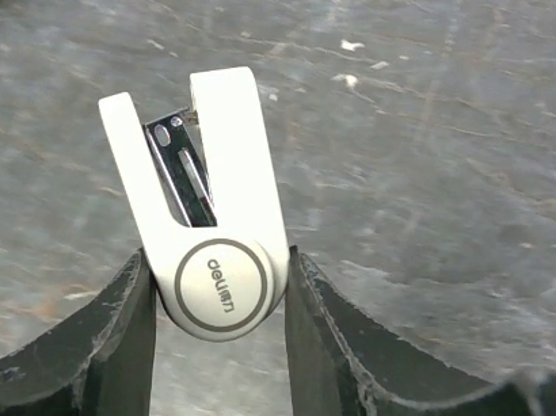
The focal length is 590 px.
width across the small white stapler at pixel <217, 255>: 33 mm.
the small white stapler at pixel <217, 255> camera range: 132 mm.
the small white stapler at pixel <217, 255> max extent: 55 mm.
